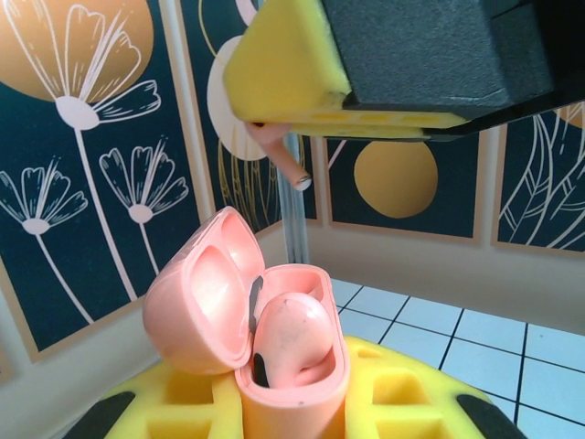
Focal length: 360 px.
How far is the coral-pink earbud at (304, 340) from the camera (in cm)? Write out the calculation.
Actual span ≈ 1.6 cm
Endpoints: (254, 340), (332, 340)
Span in pixels = 332 − 254 = 78 px
Distance from the camera = focal length × actual span / span in pixels = 360 × 1.6 / 78 = 7.4 cm
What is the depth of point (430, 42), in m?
0.07
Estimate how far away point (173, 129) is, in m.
0.62
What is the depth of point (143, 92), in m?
0.56
